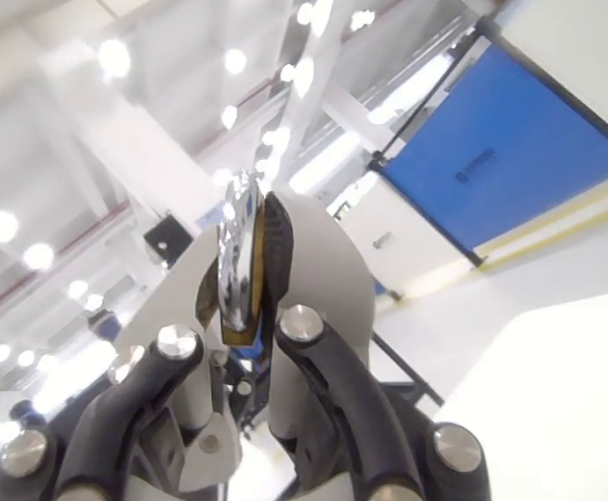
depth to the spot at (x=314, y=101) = 6.26 metres
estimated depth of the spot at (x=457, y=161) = 2.91 metres
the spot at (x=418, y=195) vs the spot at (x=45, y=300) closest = the spot at (x=418, y=195)
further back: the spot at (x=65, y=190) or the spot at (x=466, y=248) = the spot at (x=65, y=190)
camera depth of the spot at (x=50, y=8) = 2.92 metres
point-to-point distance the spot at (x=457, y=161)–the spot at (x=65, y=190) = 4.29 metres
